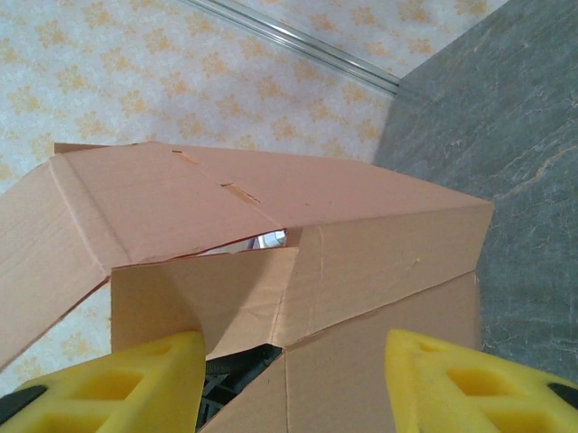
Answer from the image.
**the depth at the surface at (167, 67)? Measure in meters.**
0.734 m.

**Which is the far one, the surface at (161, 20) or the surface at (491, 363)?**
The surface at (161, 20).

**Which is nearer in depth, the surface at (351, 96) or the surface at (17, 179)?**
The surface at (17, 179).

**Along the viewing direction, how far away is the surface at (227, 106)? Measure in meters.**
0.760 m.

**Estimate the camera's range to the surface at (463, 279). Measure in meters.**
0.189 m.

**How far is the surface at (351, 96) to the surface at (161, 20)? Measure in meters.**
0.440 m.

